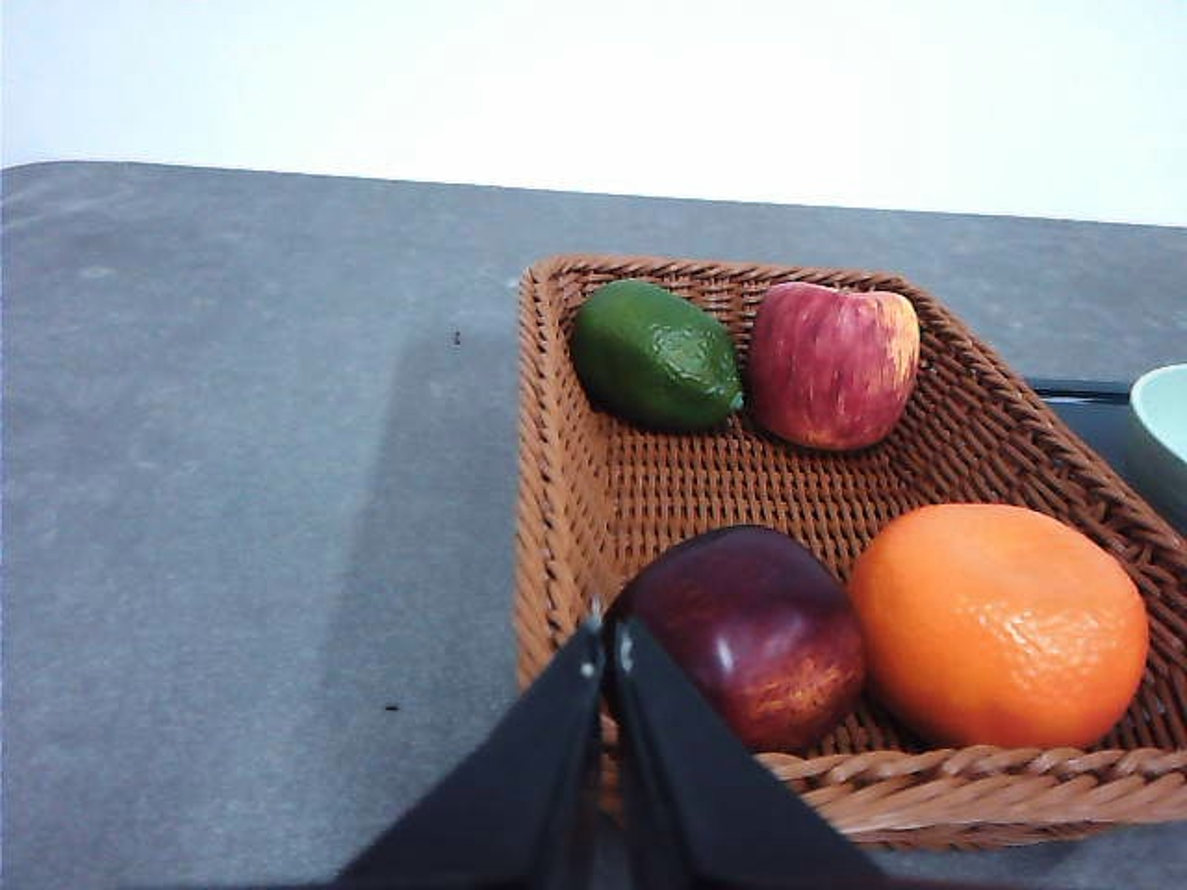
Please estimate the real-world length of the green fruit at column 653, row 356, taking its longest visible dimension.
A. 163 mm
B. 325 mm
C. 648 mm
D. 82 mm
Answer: D
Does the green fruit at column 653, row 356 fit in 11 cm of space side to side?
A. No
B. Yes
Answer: B
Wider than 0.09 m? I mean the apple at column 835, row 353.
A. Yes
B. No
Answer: B
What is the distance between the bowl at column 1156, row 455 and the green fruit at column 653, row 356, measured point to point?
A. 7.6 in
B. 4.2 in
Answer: A
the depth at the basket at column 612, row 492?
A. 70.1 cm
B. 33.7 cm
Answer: B
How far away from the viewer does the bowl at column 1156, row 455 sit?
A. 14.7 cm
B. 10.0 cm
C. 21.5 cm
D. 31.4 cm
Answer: D
